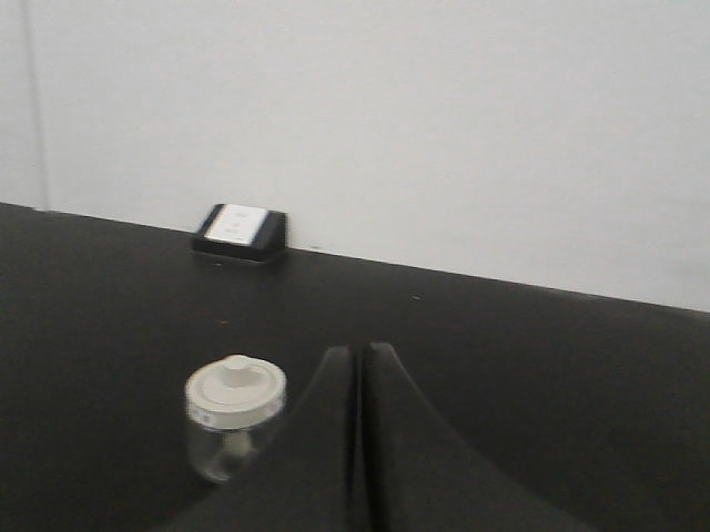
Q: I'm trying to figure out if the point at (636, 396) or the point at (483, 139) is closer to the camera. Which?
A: the point at (636, 396)
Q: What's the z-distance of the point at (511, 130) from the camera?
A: 84.1 cm
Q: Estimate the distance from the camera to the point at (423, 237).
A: 94.2 cm
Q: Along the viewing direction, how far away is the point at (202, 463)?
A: 46.6 cm
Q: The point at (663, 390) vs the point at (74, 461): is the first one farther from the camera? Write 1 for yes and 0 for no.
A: 1
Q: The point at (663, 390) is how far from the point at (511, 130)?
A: 41.8 cm
